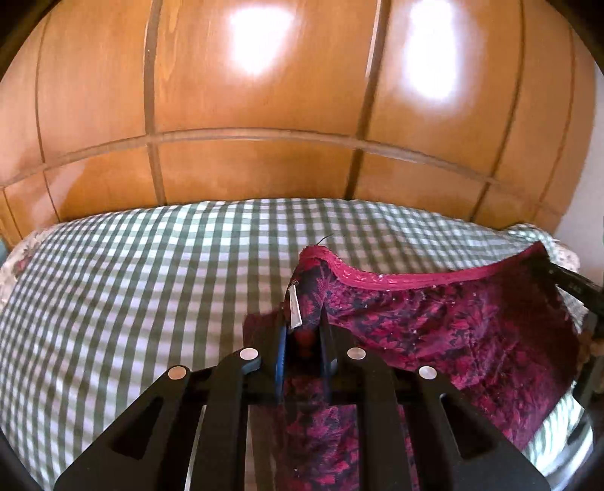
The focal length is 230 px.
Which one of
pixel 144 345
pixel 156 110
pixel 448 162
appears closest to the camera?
pixel 144 345

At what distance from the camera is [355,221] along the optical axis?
0.40m

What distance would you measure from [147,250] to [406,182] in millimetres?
506

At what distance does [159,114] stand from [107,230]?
232mm

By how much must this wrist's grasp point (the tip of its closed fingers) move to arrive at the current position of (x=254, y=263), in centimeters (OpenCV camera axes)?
(-6.6, -2.0, 18.6)

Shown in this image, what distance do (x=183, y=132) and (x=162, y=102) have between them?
0.07 meters

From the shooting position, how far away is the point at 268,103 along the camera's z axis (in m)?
0.33

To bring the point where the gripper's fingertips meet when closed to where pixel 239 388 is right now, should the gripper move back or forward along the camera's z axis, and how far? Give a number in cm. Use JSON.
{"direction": "back", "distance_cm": 7.1}

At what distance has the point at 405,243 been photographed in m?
0.38

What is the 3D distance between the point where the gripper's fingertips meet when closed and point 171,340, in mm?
176

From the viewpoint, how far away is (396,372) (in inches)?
2.70

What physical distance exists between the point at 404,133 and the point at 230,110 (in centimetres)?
32.6

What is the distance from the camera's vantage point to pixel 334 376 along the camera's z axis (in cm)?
6.9

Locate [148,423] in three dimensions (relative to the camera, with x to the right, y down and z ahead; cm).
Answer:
(-4.4, 4.9, 4.2)

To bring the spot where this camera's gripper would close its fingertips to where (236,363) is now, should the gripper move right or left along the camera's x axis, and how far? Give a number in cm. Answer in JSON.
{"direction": "left", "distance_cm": 2.2}

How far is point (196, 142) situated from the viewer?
0.36 meters

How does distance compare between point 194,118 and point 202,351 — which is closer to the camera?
point 202,351

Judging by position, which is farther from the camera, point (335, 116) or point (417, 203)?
point (417, 203)

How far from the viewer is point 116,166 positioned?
0.35 meters

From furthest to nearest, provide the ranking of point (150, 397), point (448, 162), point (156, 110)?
point (448, 162) → point (156, 110) → point (150, 397)

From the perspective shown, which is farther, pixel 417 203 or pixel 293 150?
pixel 417 203

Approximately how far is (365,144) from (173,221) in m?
0.37

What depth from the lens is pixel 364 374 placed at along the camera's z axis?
65mm

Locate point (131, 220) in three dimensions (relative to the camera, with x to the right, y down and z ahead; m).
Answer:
(-0.317, -0.060, 0.344)

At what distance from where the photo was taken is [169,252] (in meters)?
0.31

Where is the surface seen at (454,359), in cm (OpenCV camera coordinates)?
(16.4, 11.5, 19.4)

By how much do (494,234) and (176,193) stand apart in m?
0.76
